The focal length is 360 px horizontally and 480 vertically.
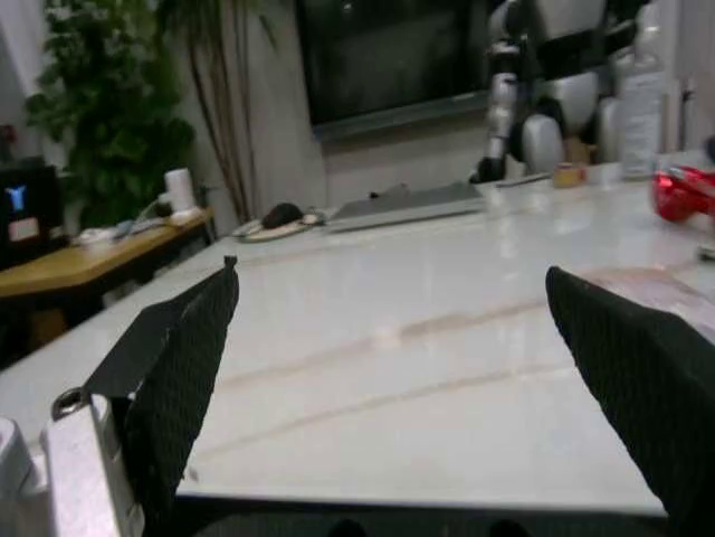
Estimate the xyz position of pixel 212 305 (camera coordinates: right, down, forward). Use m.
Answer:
(-0.040, 0.007, 0.103)

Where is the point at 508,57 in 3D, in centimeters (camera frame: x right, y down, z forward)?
(39.6, -41.3, 91.6)

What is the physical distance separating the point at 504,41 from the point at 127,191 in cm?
223.2

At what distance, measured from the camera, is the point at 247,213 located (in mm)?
2493

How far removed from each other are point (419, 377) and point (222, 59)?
7.781 feet

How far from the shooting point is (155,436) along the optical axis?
74 millimetres

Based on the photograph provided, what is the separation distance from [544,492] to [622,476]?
0.128ft

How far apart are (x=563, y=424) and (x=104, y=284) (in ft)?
4.019

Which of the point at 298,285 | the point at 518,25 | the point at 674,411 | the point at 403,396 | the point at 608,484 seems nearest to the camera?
the point at 674,411

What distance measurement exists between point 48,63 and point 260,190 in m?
1.485

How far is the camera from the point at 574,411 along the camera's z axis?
0.217m

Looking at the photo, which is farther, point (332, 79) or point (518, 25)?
point (332, 79)

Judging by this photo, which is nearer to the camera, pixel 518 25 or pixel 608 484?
pixel 608 484

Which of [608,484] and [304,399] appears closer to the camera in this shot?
[608,484]

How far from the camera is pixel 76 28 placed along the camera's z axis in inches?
84.18

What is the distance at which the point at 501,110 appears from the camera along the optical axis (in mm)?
934

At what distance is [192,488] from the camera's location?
0.228 meters

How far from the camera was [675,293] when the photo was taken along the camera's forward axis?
303mm

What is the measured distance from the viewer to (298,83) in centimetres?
241.6

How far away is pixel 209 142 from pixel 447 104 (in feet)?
5.591

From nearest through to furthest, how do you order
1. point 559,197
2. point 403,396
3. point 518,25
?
point 403,396 < point 559,197 < point 518,25

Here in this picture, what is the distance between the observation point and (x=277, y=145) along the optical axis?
8.400 ft

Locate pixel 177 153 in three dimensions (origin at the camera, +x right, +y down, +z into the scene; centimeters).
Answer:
(-120.0, -60.5, 243.4)
